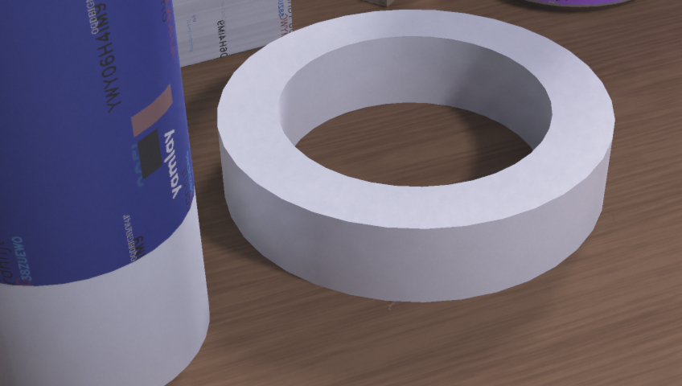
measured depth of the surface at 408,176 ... 13 inches.
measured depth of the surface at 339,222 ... 11 inches.
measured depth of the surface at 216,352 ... 11 inches.
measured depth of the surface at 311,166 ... 12 inches.
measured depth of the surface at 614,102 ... 14 inches.
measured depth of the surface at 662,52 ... 15 inches.
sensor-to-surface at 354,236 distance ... 11 inches.
